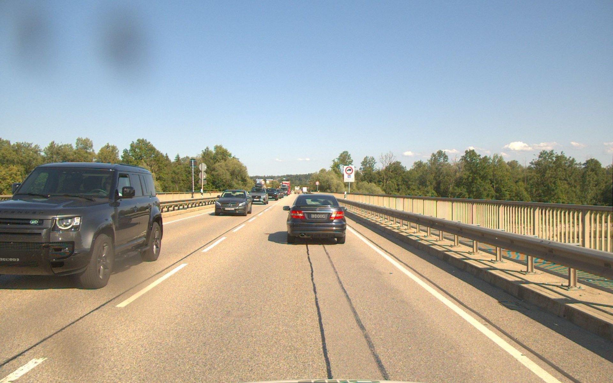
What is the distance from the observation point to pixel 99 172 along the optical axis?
366 inches

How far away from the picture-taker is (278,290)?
25.7 ft

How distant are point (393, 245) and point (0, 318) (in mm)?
10342

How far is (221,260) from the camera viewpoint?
1107 centimetres

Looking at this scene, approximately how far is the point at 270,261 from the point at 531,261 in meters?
5.10

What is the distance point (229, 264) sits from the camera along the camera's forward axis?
10399 millimetres

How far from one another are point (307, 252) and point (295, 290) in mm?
4863

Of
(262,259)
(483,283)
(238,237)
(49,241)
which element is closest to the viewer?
(49,241)

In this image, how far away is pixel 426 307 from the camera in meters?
6.75

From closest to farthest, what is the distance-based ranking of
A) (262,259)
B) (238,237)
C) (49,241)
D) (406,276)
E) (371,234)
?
(49,241)
(406,276)
(262,259)
(238,237)
(371,234)

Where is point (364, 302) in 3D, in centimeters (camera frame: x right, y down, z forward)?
(73, 148, 706)

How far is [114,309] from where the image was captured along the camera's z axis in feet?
21.2

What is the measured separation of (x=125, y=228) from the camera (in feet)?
29.8

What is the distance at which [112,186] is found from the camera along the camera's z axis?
32.3 ft

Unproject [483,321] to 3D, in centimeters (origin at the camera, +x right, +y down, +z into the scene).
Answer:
(202, 150, 607)

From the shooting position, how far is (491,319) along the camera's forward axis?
240 inches

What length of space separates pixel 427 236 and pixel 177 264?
7596mm

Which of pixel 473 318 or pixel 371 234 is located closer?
pixel 473 318

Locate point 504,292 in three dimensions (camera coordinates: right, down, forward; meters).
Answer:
(2.92, 1.51, 7.80)

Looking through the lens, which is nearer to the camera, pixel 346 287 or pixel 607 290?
pixel 607 290

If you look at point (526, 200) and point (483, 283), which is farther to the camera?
point (526, 200)

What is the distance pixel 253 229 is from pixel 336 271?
10.0 meters

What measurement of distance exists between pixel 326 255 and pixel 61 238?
6074 millimetres
